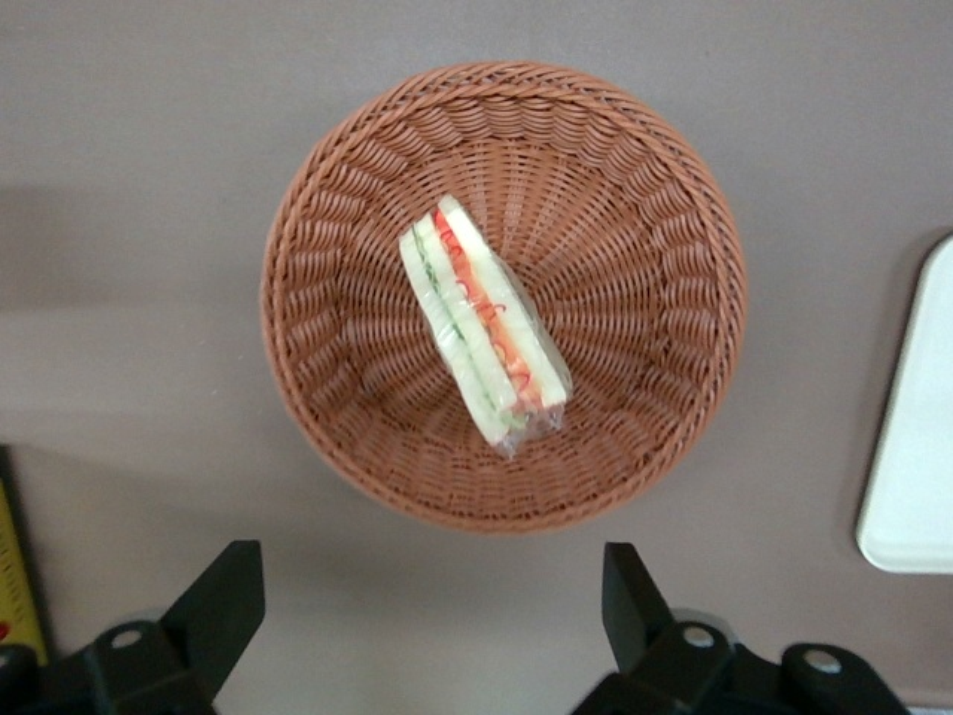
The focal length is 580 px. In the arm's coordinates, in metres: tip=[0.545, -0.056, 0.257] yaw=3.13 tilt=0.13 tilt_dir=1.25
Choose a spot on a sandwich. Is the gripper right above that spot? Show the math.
Sandwich: pixel (481, 325)
Where the gripper would land: (466, 385)
Gap right in the picture: about 0.009 m
Gap up in the picture: about 0.027 m
Picture right, in the arm's axes = (cos(yaw), sin(yaw)) = (cos(3.13), sin(3.13)) = (-1.000, 0.012)
Picture up, in the arm's axes = (-sin(yaw), cos(yaw)) = (-0.012, -1.000)
Move = gap right * picture right + gap up * picture up = 0.009 * (-1.000, 0.012) + 0.027 * (-0.012, -1.000) = (-0.009, -0.027) m
New position = tip + move = (0.545, -0.056) + (-0.009, -0.027) = (0.536, -0.083) m
Distance to move = sqrt((-0.009)^2 + (-0.027)^2) = 0.028 m
Lined up (within 0.02 m)? 0.028 >= 0.02, so no
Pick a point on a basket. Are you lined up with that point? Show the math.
Basket: pixel (655, 268)
Where the gripper would land: (466, 385)
Gap right in the picture: about 0.119 m
Gap up in the picture: about 0.046 m
Picture right, in the arm's axes = (cos(yaw), sin(yaw)) = (cos(3.13), sin(3.13)) = (-1.000, 0.012)
Picture up, in the arm's axes = (-sin(yaw), cos(yaw)) = (-0.012, -1.000)
Move = gap right * picture right + gap up * picture up = 0.119 * (-1.000, 0.012) + 0.046 * (-0.012, -1.000) = (-0.120, -0.045) m
New position = tip + move = (0.545, -0.056) + (-0.120, -0.045) = (0.425, -0.101) m
Distance to move = sqrt((-0.120)^2 + (-0.045)^2) = 0.128 m
Lined up (within 0.02 m)? 0.128 >= 0.02, so no
